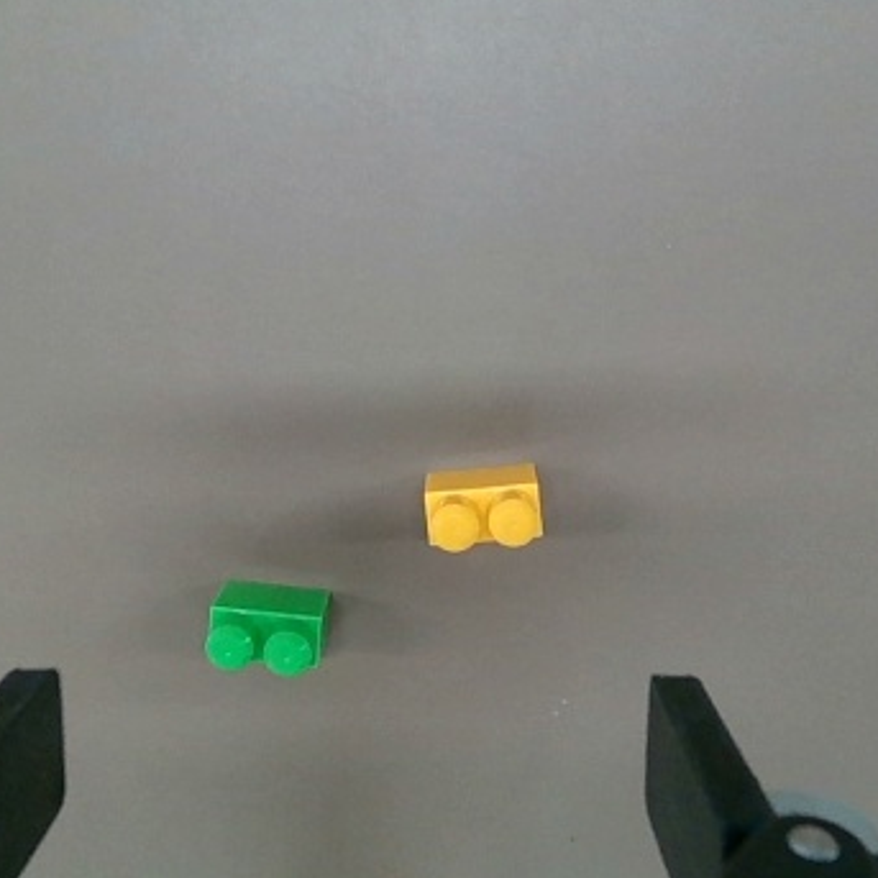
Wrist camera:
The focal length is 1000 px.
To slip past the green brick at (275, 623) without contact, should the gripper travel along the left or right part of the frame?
right
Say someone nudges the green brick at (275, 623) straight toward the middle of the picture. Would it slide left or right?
right
